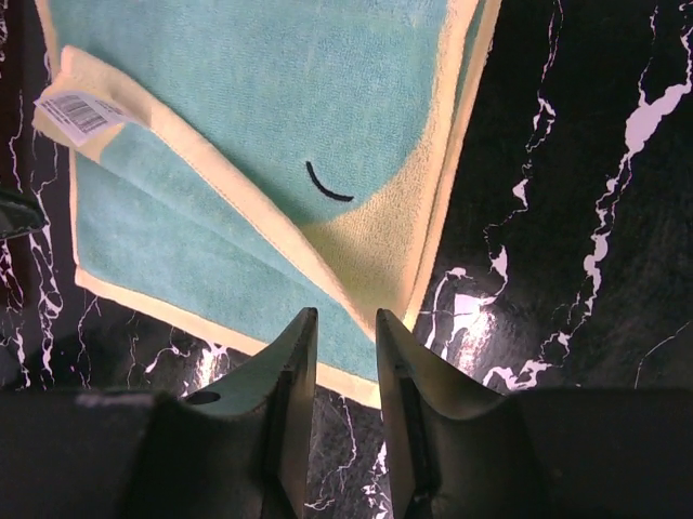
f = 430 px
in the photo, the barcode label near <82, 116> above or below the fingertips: above
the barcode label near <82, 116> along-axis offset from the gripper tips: 11.4 centimeters
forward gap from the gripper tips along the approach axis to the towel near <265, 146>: 10.5 centimeters
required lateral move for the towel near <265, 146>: left
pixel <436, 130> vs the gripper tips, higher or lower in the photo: higher
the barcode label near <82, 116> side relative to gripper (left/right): left
